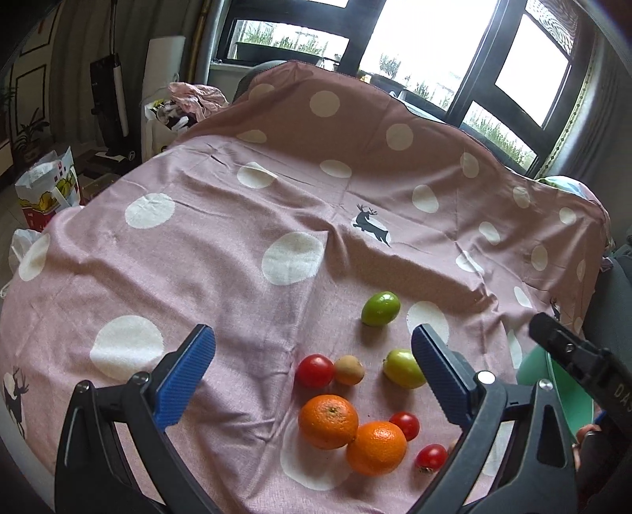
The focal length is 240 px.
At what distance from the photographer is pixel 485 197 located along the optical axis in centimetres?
49.2

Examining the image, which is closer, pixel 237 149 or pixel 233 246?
pixel 233 246

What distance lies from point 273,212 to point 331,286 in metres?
0.12

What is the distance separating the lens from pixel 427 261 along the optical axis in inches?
13.76

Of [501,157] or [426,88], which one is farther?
[501,157]

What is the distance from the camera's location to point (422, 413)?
0.18m

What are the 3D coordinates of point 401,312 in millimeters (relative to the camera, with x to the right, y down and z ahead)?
(100, 64, 269)

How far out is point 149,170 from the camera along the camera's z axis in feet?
0.97

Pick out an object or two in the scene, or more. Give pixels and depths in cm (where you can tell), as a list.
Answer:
- shopping bag (46, 190)
- pink dotted cloth (237, 245): 25.7 cm

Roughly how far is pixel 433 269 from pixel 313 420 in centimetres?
24.0

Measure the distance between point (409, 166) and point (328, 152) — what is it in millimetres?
186

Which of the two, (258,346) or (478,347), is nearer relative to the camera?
(258,346)

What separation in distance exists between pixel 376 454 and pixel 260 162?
431 mm

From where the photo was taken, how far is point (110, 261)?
0.18m

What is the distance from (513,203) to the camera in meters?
0.48

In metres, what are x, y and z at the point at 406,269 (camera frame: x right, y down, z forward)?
(0.112, 0.013, 0.288)

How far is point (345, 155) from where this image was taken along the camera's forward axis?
499 mm

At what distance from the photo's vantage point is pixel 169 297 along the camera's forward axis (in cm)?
19.0
